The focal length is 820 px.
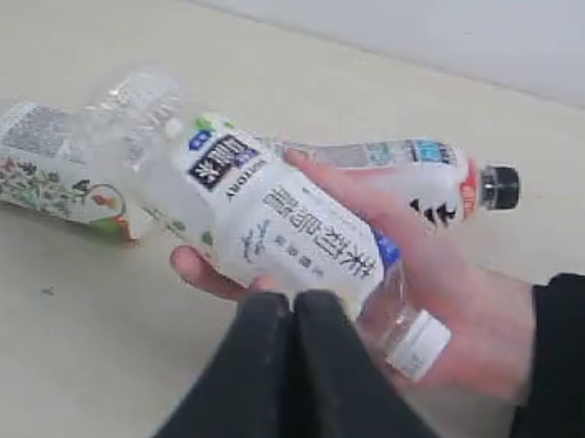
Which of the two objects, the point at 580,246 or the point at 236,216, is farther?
the point at 580,246

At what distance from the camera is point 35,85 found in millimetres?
687

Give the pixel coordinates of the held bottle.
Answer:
[271, 216]

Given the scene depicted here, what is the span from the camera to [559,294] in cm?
40.2

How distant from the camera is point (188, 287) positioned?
539 mm

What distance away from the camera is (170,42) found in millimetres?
751

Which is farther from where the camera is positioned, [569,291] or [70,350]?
[70,350]

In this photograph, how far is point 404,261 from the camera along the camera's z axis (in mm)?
385

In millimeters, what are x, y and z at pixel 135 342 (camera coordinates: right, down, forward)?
(-94, 74, 505)

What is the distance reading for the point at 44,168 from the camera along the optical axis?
53.6 cm

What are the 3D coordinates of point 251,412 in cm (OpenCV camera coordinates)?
(-0.4, 1.9, 8.6)

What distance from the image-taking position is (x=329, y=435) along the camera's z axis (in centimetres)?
8.2

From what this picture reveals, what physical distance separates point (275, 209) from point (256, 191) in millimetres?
11

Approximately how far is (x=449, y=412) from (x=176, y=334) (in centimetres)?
16.7

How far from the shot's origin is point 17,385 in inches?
18.84

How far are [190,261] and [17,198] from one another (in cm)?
24.5

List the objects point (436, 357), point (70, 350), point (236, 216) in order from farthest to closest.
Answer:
point (70, 350) → point (436, 357) → point (236, 216)

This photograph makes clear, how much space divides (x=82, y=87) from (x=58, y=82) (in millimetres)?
21
